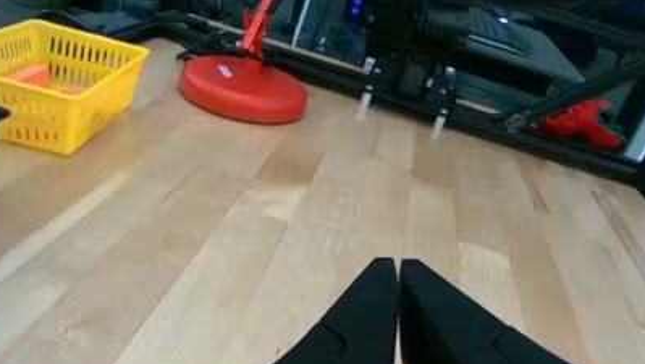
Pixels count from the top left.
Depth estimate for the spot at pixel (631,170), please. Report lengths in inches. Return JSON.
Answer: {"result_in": 28.5}
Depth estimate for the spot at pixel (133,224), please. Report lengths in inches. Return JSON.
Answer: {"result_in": 14.5}
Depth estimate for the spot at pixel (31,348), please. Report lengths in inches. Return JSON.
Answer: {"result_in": 10.3}
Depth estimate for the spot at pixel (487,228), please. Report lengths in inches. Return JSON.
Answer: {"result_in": 19.7}
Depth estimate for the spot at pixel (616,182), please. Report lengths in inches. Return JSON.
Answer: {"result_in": 28.8}
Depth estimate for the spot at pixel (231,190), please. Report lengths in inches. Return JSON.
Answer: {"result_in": 17.4}
